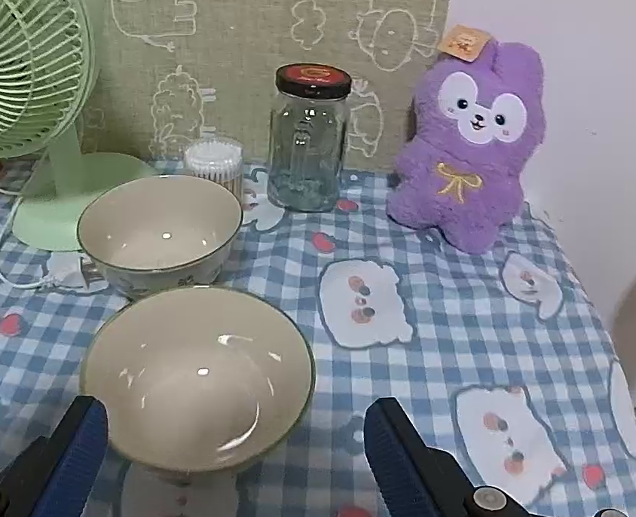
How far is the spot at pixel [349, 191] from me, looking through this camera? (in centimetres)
52.3 cm
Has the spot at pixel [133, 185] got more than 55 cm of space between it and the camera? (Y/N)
N
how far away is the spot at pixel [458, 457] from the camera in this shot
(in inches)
11.2 in
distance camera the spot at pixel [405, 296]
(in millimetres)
402 mm
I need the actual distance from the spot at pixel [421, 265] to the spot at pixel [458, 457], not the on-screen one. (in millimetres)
193 mm
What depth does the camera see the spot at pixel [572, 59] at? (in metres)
0.455 m
